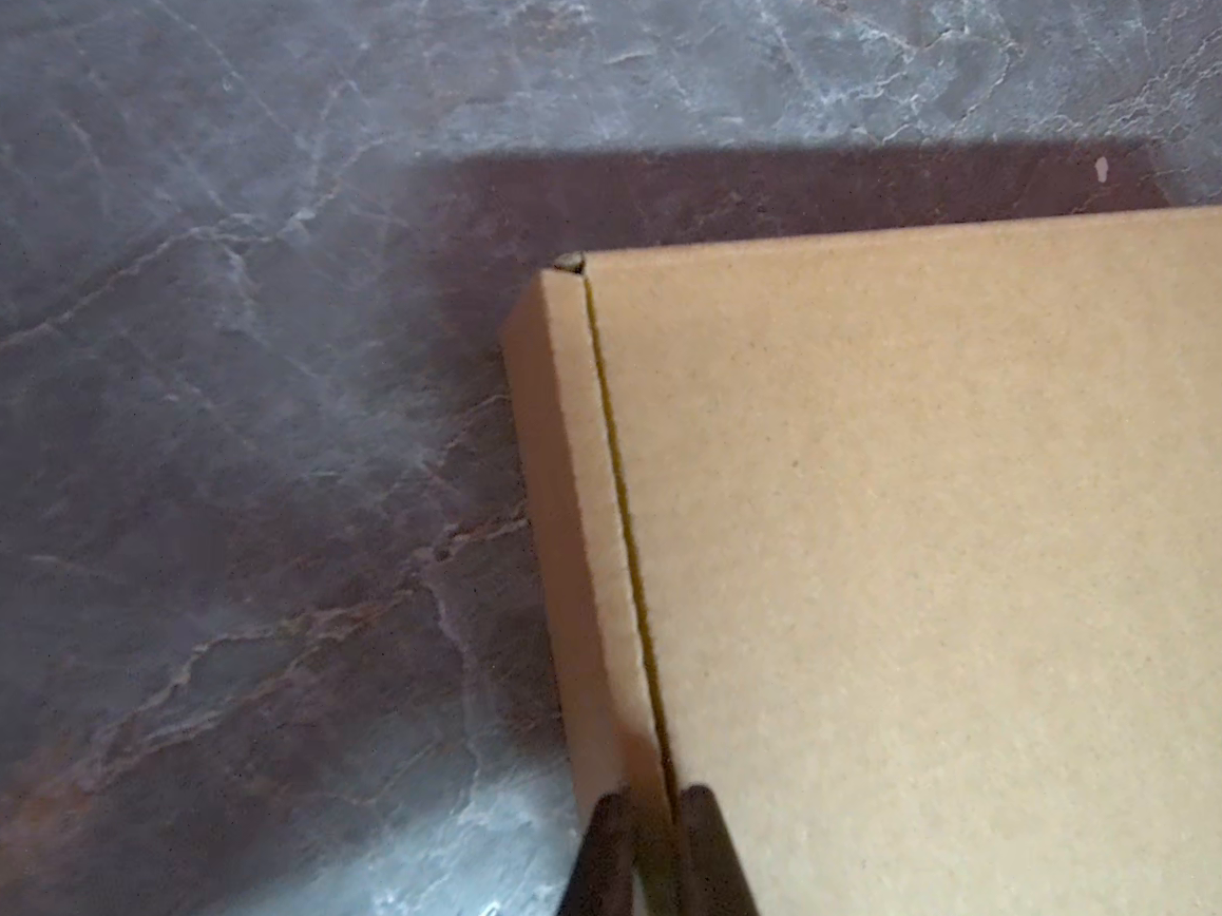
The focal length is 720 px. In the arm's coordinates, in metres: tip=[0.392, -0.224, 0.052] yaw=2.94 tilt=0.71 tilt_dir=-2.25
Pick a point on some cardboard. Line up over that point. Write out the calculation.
Cardboard: pixel (970, 499)
Spot straight below the gripper: (568, 751)
Error right in the image ≈ 0.060 m
Error up in the image ≈ 0.042 m
Image right, in the arm's axes = (cos(yaw), sin(yaw)) = (cos(2.94), sin(2.94)) = (-0.980, 0.200)
Image up, in the arm's axes = (-sin(yaw), cos(yaw)) = (-0.200, -0.980)
Move = error right × image right + error up × image up = 0.060 × (-0.980, 0.200) + 0.042 × (-0.200, -0.980) = (-0.067, -0.029) m
Goal = tip + move = (0.392, -0.224) + (-0.067, -0.029) = (0.325, -0.253) m
Length of the move = √((-0.067)² + (-0.029)²) = 0.073 m
Lined up before the move (within 0.02 m)? 0.073 ≥ 0.02, so no
